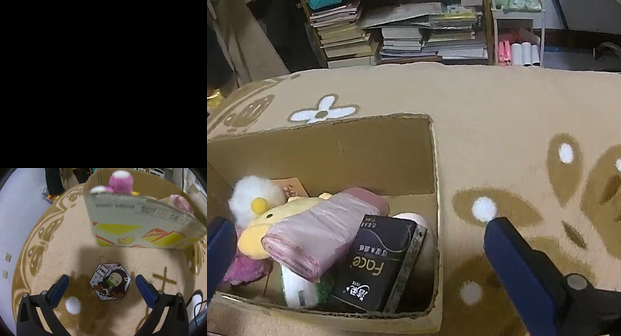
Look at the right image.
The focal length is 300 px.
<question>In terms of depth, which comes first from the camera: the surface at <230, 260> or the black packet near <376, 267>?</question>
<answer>The surface at <230, 260></answer>
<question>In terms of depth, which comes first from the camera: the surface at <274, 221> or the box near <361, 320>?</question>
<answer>The box near <361, 320></answer>
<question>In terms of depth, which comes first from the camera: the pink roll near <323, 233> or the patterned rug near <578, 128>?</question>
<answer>The pink roll</answer>
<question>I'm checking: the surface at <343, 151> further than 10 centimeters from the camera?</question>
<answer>Yes</answer>
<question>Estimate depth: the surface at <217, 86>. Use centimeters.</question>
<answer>About 95.6 centimeters</answer>
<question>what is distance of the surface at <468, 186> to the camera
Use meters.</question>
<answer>About 0.309 meters</answer>
